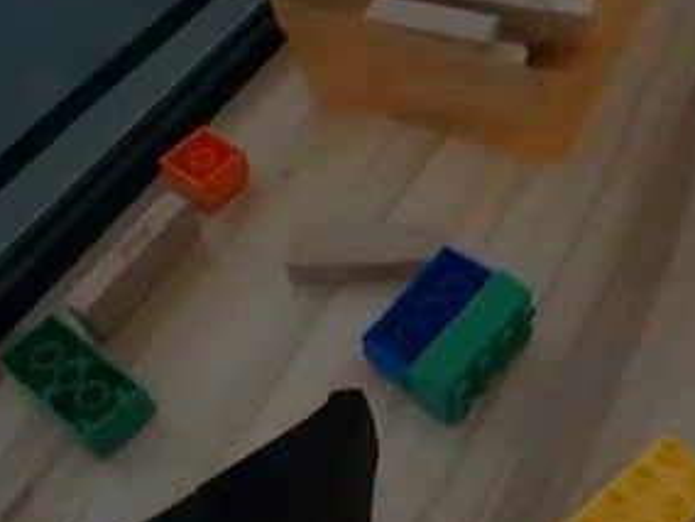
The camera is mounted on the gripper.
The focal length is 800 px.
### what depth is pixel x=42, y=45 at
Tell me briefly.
That's 1973 millimetres.

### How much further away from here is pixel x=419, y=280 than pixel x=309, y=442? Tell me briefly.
Looks like 280 millimetres.

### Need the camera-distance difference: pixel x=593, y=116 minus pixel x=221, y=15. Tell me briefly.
Approximately -1516 millimetres.

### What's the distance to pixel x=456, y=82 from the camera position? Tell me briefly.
426 millimetres from the camera.

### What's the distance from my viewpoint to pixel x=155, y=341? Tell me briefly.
Looks like 395 millimetres.

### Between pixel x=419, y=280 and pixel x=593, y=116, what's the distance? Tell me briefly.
Just about 165 millimetres.

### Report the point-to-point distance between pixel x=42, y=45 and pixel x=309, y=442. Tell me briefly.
2065 millimetres or so.

